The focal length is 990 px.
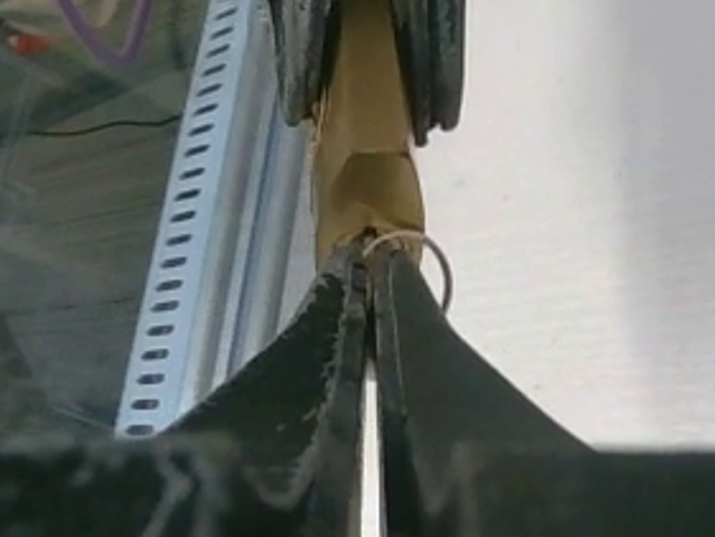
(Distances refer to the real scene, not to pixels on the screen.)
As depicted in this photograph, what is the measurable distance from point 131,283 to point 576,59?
0.253 meters

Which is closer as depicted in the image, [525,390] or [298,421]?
[298,421]

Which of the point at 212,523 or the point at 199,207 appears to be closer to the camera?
the point at 212,523

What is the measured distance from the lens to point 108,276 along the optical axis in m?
0.511

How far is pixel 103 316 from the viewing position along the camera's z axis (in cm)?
49.7

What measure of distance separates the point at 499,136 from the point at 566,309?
0.073 m

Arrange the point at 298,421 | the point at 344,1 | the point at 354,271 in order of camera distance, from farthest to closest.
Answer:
the point at 344,1 > the point at 354,271 > the point at 298,421

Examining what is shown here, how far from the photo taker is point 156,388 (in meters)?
0.433

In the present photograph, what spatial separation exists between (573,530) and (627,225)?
0.292 meters

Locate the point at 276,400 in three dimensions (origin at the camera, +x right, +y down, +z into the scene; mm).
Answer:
(-7, 12, 91)

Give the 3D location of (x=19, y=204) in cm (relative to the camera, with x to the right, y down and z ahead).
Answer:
(-20.6, -4.0, 60.7)

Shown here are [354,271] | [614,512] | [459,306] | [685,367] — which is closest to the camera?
[614,512]

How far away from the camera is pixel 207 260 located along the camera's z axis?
43.9 cm

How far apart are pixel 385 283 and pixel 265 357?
29 mm

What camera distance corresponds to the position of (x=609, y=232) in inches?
12.48

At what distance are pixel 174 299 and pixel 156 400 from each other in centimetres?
4.5

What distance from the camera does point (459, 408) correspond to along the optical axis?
89 millimetres

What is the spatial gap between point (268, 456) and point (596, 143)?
0.273 meters

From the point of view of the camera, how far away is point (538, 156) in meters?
0.344

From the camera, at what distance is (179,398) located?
42.2 cm

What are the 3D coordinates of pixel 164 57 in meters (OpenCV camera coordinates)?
(-0.108, -0.118, 0.547)

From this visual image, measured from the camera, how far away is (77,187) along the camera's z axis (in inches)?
22.43

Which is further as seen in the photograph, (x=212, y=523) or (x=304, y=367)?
(x=304, y=367)
